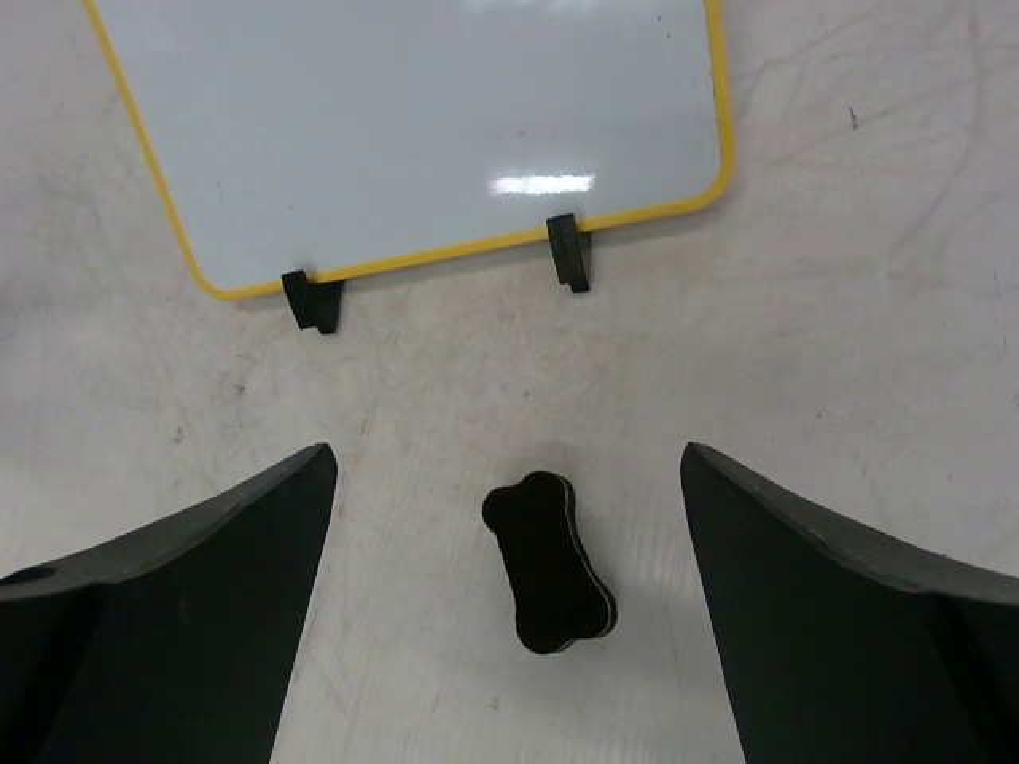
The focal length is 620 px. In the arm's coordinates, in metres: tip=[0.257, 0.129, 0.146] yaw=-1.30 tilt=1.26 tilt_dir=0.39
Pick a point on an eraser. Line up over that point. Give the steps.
Eraser: pixel (551, 564)
Going straight down, the gripper lands at: (613, 536)
Error right in the image ≈ -0.023 m
Error up in the image ≈ -0.012 m
Image right, in the arm's axes = (cos(yaw), sin(yaw)) = (cos(-1.30), sin(-1.30)) = (0.267, -0.964)
Image up, in the arm's axes = (-sin(yaw), cos(yaw)) = (0.964, 0.267)
Move = error right × image right + error up × image up = -0.023 × (0.267, -0.964) + (-0.012) × (0.964, 0.267) = (-0.018, 0.019) m
Goal = tip + move = (0.257, 0.129) + (-0.018, 0.019) = (0.239, 0.148) m
Distance to move = √((-0.018)² + 0.019²) = 0.026 m
Lined up before the move (within 0.02 m)? 0.026 ≥ 0.02, so no
